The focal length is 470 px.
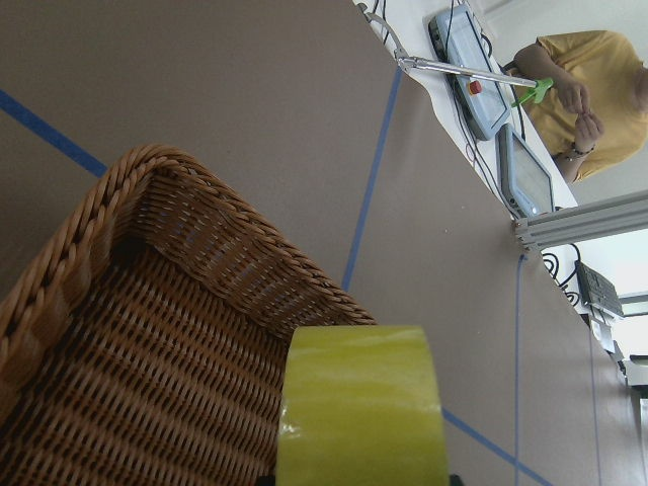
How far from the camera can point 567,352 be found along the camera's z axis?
854 mm

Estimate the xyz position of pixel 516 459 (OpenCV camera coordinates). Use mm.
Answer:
(254, 282, 618)

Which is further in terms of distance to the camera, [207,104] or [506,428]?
[506,428]

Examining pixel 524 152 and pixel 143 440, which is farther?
pixel 524 152

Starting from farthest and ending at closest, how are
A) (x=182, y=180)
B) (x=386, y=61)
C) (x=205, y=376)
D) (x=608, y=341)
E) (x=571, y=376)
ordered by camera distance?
(x=608, y=341), (x=571, y=376), (x=386, y=61), (x=205, y=376), (x=182, y=180)

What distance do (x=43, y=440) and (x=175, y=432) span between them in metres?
0.072

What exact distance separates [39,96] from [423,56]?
80.7 centimetres

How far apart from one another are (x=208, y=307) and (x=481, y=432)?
1.348 feet

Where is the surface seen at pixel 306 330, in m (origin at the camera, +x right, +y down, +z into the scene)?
(-0.006, 0.027, 0.147)

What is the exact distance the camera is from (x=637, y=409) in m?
1.118

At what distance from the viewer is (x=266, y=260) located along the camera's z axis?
0.992 ft

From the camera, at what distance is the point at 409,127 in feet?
2.008

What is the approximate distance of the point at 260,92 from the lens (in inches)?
16.63

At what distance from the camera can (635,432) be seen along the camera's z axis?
1061 mm

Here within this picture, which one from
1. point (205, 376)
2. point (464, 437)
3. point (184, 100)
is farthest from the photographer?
point (464, 437)

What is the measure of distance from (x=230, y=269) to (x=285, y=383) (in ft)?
0.630

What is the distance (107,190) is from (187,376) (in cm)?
13.1

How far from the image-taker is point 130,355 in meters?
0.270

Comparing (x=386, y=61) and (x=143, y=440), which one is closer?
(x=143, y=440)

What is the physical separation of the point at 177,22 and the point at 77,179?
6.48 inches

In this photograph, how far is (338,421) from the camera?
11.7 centimetres

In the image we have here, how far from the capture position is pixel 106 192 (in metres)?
0.214

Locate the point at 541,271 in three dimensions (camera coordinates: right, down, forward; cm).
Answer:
(39.4, 4.9, 85.2)
